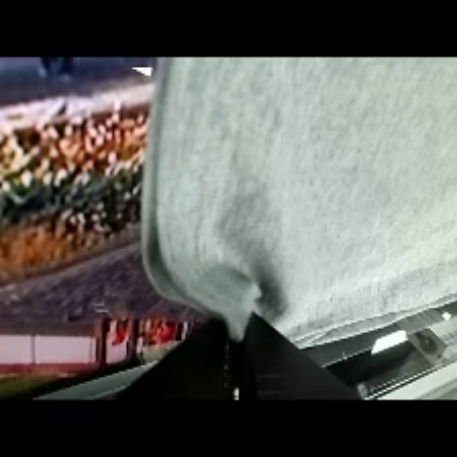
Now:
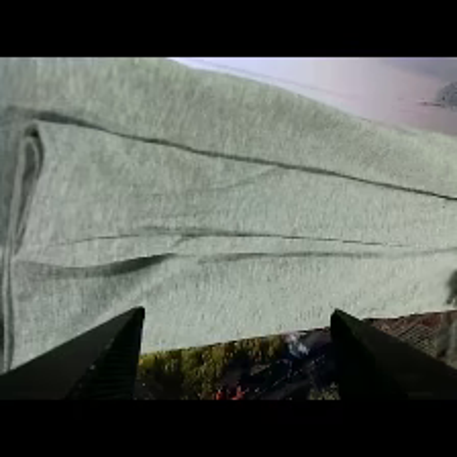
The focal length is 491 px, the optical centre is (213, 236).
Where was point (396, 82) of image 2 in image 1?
out of view
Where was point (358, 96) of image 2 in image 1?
out of view
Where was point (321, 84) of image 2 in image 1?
out of view
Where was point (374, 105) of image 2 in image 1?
out of view
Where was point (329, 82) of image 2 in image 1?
out of view
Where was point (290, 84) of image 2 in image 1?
out of view
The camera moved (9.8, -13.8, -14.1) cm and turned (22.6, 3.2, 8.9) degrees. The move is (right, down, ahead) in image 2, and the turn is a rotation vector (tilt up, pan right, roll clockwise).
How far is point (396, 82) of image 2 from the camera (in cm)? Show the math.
Match in image 1: out of view, so can't triangulate
Depth ≈ 40.2 cm
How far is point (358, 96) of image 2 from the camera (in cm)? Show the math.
Match in image 1: out of view, so can't triangulate
Depth ≈ 37.6 cm
